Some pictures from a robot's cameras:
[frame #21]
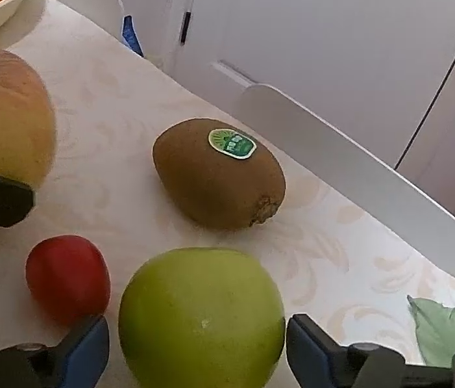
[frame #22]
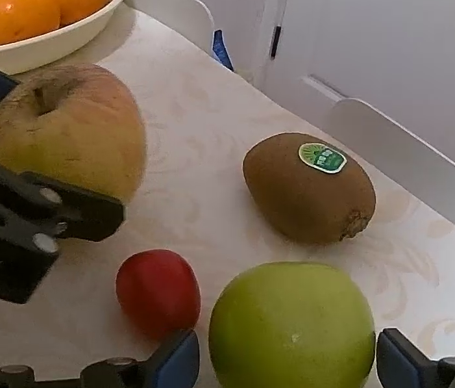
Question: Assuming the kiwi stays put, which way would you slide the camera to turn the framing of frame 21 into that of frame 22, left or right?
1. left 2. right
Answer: 1

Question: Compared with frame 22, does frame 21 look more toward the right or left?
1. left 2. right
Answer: 2

